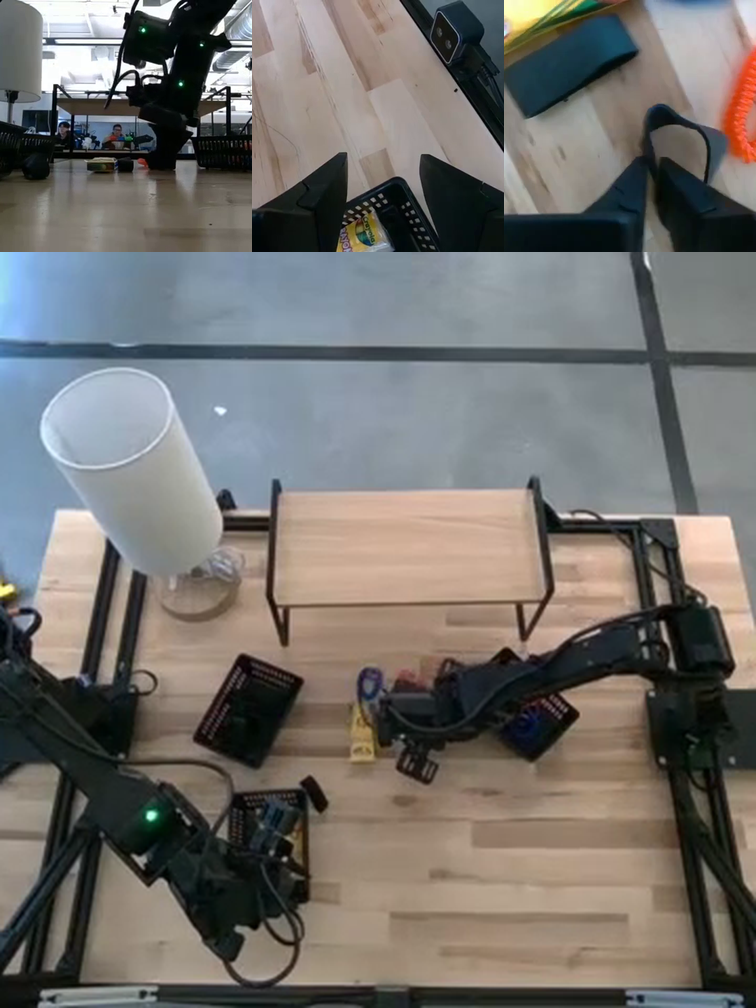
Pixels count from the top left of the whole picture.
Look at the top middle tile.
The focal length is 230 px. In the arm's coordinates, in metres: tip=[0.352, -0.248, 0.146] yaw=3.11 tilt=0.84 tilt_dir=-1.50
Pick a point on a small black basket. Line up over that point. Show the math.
Small black basket: at (393, 192)
Spot straight below the gripper: (389, 203)
Error right in the picture ≈ 0.004 m
Error up in the picture ≈ 0.006 m
Picture right, in the arm's axes = (cos(yaw), sin(yaw)) = (cos(3.11), sin(3.11)) = (-1.000, 0.032)
Picture up, in the arm's axes = (-sin(yaw), cos(yaw)) = (-0.032, -1.000)
Move = error right * picture right + error up * picture up = 0.004 * (-1.000, 0.032) + 0.006 * (-0.032, -1.000) = (-0.004, -0.006) m
Target = tip + move = (0.352, -0.248) + (-0.004, -0.006) = (0.348, -0.254) m
Distance to move = sqrt((-0.004)^2 + (-0.006)^2) = 0.007 m
Lined up before the move (within 0.02 m)? 0.007 < 0.02, so yes
